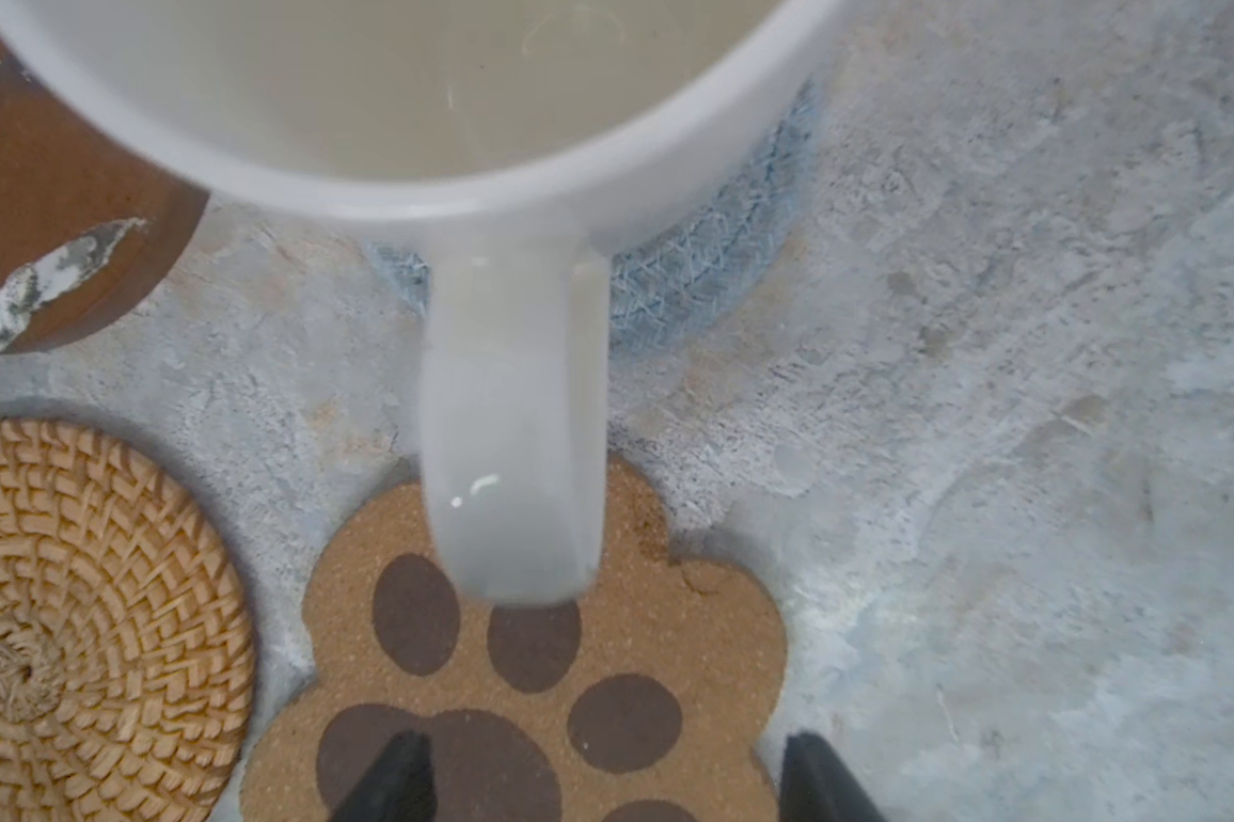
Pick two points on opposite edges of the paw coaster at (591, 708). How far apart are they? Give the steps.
Real size ≈ 10.9 cm
Opposite edges: (266, 732), (760, 732)
Apparent size = 760 − 266 = 494 px
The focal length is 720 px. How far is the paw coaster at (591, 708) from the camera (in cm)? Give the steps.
Depth = focal length × real size / apparent size = 720 × 10.9 / 494 = 15.9 cm
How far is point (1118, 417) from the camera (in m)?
0.151
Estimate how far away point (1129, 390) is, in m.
0.151
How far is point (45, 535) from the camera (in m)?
0.167
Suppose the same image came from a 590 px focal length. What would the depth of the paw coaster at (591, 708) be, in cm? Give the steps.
Depth = focal length × real size / apparent size = 590 × 10.9 / 494 = 13.0 cm
